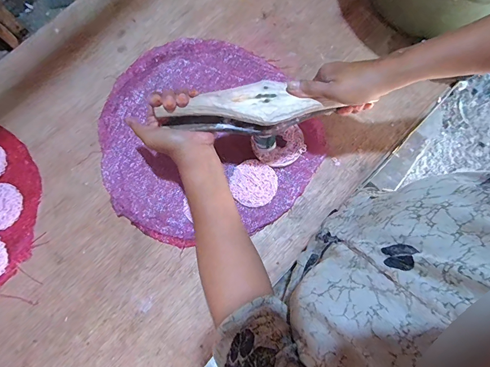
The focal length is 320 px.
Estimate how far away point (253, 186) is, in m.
0.51
